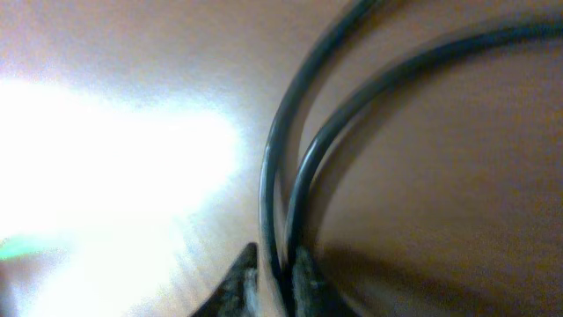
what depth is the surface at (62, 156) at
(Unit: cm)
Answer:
22.7 cm.
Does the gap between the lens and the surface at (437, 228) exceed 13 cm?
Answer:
No.
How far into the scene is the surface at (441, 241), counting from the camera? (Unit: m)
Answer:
0.079 m.
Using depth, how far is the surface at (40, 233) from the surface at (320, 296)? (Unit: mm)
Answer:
301 mm.
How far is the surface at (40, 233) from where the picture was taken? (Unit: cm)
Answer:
25.7 cm.
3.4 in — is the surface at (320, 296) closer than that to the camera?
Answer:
Yes.
